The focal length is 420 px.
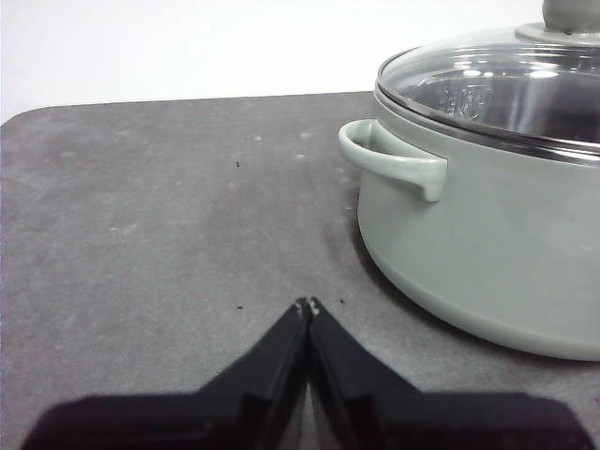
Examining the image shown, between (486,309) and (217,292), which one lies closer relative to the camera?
(486,309)

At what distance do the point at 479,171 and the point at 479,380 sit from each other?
12.7cm

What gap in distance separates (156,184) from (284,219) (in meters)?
0.164

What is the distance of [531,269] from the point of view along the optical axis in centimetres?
21.4

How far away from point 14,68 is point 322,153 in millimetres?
528

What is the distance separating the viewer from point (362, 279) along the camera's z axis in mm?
330

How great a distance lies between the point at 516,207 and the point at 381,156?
70mm

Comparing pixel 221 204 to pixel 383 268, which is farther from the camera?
pixel 221 204

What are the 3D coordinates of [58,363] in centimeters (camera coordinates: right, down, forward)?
(-15.4, 8.5, 26.5)

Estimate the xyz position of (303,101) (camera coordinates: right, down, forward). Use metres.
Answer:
(-0.006, -0.211, 0.724)

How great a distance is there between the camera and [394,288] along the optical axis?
1.051 ft

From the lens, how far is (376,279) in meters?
0.329

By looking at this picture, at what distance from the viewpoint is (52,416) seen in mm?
54

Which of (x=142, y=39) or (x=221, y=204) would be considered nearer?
(x=221, y=204)

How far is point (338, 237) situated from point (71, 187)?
0.304 metres

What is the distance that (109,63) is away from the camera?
2.301ft

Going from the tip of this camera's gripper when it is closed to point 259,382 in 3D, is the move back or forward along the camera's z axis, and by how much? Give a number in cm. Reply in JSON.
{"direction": "back", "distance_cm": 5.1}

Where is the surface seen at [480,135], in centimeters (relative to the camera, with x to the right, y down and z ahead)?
(8.3, -4.3, 20.4)

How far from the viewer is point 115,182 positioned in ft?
1.564

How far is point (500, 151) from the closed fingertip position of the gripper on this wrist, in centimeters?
12.7

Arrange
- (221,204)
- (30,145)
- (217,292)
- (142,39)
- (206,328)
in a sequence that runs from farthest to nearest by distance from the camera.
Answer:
(142,39) → (30,145) → (221,204) → (217,292) → (206,328)

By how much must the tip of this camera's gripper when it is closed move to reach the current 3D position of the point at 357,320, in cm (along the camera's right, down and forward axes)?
(3.5, 3.9, 16.1)

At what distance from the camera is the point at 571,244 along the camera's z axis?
0.200 meters

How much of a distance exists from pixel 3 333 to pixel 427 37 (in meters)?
0.749

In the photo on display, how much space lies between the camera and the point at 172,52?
2.332ft

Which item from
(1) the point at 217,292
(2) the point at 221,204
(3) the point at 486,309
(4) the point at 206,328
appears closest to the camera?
(3) the point at 486,309

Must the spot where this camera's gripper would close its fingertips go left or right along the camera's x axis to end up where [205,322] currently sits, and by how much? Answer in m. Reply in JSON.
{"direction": "left", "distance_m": 0.069}
